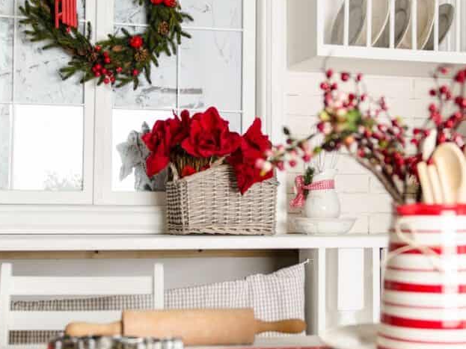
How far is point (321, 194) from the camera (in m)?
2.727
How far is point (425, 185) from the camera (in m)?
1.251
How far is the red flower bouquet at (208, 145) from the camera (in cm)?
256.8
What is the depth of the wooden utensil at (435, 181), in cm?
124.8
